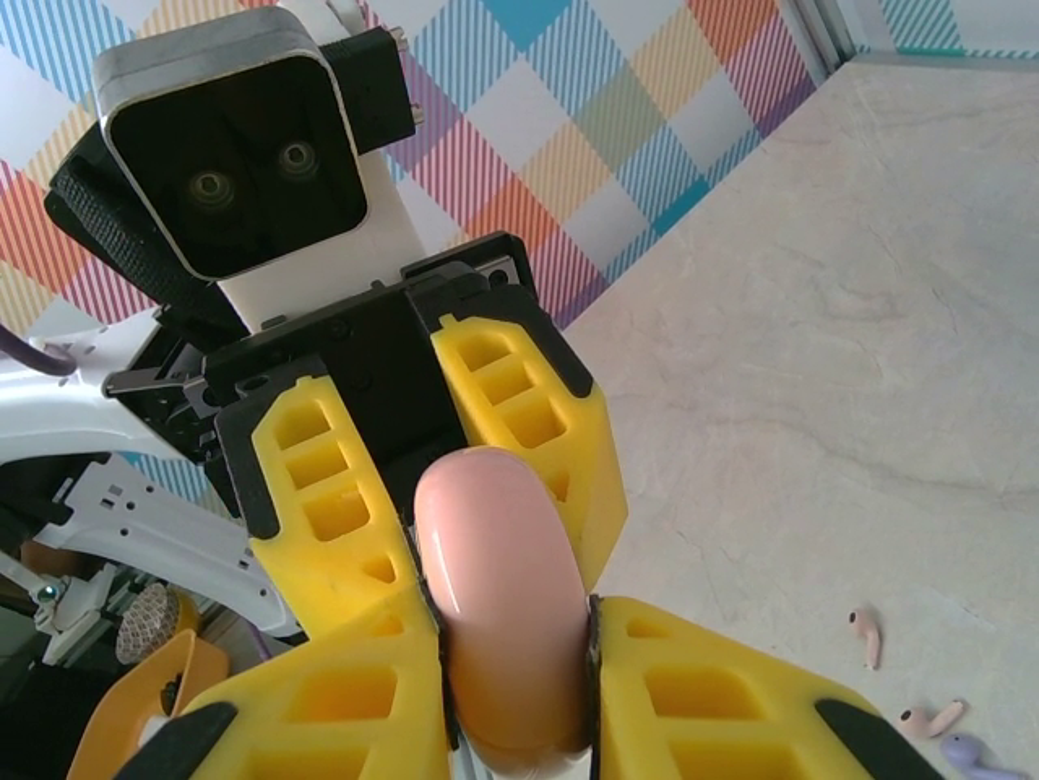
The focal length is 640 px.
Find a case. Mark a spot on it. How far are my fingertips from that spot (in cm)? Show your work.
Where the fingertips would meet: at (522, 633), depth ≈ 9.3 cm
Case: at (495, 602), depth ≈ 7.9 cm
Ahead = object depth - fingertip depth = 7.9 - 9.3 = -1.4 cm
Right of the fingertips ≈ -0.3 cm
Down from the fingertips ≈ -0.9 cm
Straight-line distance = sqrt(ahead^2 + right^2 + down^2) = sqrt((-1.4)^2 + (-0.3)^2 + (-0.9)^2) = 1.7 cm
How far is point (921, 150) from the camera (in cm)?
56.7
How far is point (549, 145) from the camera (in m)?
0.73
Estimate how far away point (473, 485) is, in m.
0.09
